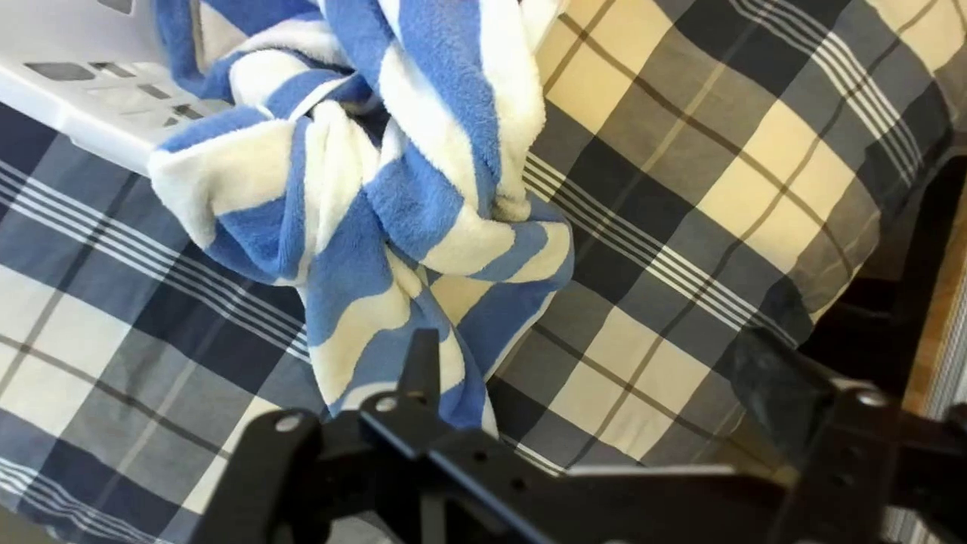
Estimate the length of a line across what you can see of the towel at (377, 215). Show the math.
Physical span: about 33.2 cm
Endpoints: (175, 215), (560, 215)
Span in the image = 560 - 175 = 385 px
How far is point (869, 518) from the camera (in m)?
0.076
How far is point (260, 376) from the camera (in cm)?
64.8
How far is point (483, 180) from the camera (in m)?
0.408
